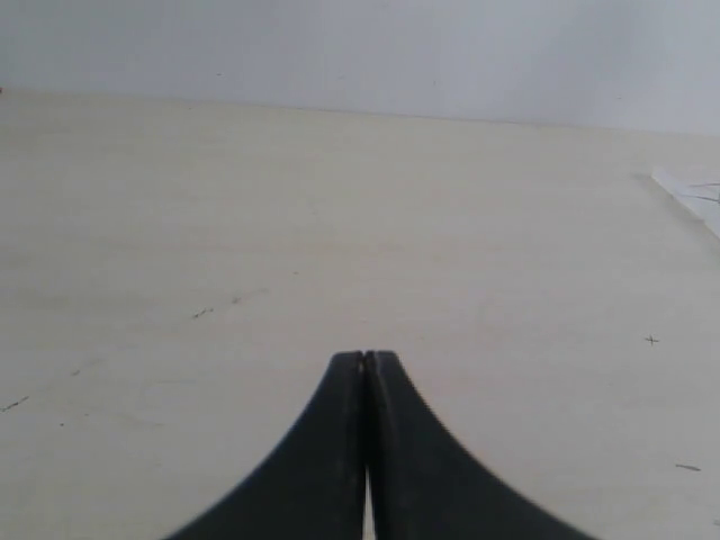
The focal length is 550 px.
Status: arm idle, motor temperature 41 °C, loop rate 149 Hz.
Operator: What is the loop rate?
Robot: 149 Hz
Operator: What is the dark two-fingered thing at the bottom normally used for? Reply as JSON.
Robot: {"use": "gripping and picking up objects"}
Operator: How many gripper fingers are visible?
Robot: There are two gripper fingers visible.
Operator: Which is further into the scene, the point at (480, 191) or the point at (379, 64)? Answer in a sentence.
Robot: For the point at (480, 191) versus the point at (379, 64), the deeper object is the point at (379, 64).
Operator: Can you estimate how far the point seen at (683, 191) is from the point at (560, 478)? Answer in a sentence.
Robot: From the point at (560, 478) to the point seen at (683, 191) it is 42.6 centimeters.
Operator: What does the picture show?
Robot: A mostly bare, pale tabletop with a few dark marks, a white sheet-like item at the right edge, and dark gripper fingers at the bottom.
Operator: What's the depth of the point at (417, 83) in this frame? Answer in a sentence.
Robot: The camera is separated from the point at (417, 83) by 66.8 centimeters.
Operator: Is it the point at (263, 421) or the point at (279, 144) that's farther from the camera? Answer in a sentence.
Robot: Comparing how far the point at (263, 421) and the point at (279, 144) are from the camera, the farther is the point at (279, 144).
